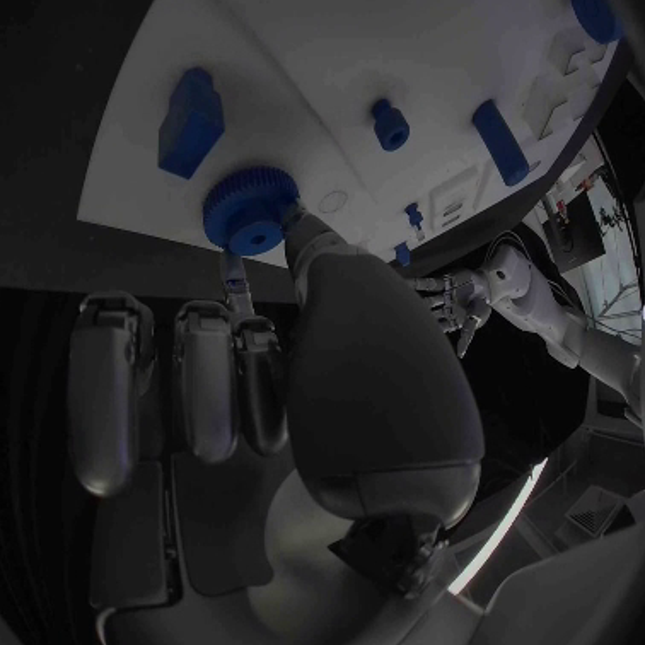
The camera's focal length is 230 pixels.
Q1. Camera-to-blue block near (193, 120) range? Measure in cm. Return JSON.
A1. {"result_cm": 4.6}

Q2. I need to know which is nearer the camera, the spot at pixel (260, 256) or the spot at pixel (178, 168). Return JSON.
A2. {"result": "spot at pixel (178, 168)"}

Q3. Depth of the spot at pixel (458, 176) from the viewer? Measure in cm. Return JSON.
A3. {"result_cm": 18.1}

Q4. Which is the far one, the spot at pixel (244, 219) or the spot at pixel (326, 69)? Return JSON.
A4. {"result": "spot at pixel (244, 219)"}

